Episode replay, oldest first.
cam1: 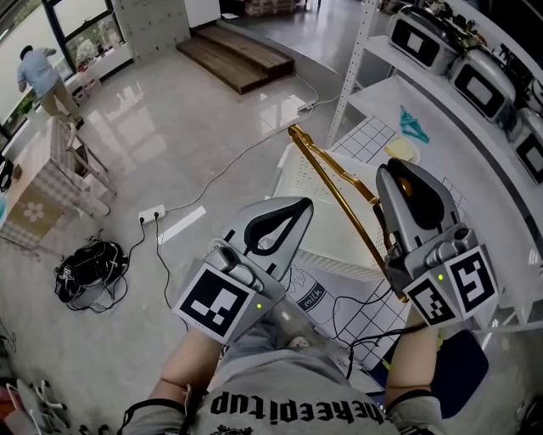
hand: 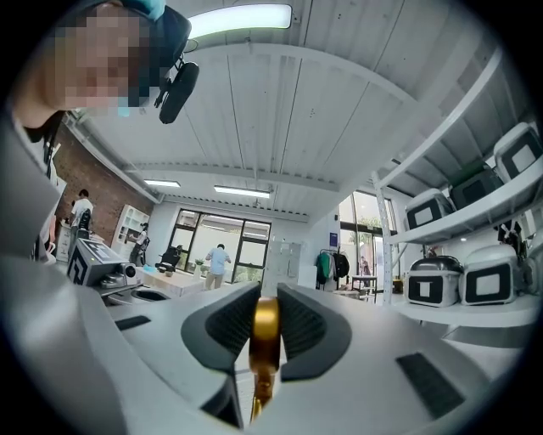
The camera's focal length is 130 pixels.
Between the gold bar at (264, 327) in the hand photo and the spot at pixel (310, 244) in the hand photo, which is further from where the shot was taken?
Probably the spot at pixel (310, 244) in the hand photo.
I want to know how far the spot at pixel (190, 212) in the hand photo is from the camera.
Depth: 4.0 m.
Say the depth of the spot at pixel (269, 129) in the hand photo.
Close to 1.5 m.
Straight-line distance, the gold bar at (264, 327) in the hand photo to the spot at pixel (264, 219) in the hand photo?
Roughly 3.8 m in a straight line.
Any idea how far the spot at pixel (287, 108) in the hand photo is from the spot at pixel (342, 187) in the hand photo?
Around 1.6 m, point to point.
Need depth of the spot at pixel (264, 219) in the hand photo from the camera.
The camera is 3.9 m from the spot at pixel (264, 219) in the hand photo.
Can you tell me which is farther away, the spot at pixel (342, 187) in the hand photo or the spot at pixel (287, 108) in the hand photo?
I think the spot at pixel (342, 187) in the hand photo.
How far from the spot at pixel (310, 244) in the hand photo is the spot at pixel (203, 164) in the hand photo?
3.3 m
